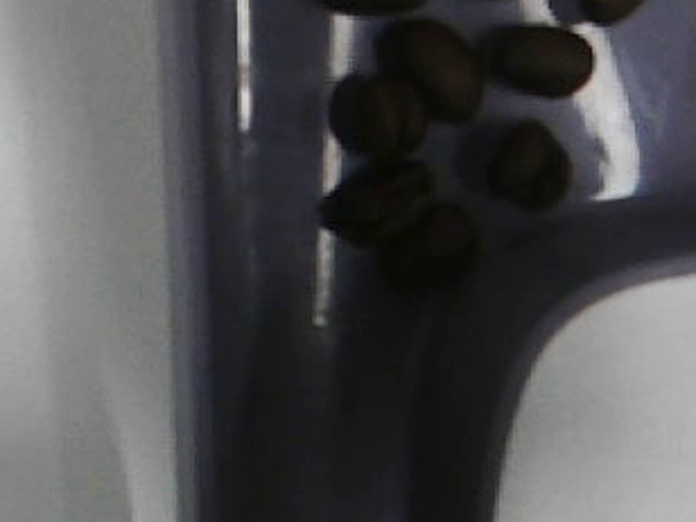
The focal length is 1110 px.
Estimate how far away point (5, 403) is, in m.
0.122
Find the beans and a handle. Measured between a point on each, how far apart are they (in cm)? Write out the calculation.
Beans: pixel (453, 73), depth ~ 11.4 cm
Handle: pixel (306, 477), depth ~ 12.7 cm
Gap in the image plane ~ 4.5 cm
Depth gap = 12.7 - 11.4 = 1.3 cm
Straight-line distance = sqrt(gap in the image plane**2 + depth gap**2) = sqrt(4.5**2 + 1.3**2) = 4.7 cm
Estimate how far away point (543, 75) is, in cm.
11.6
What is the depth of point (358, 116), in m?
0.115
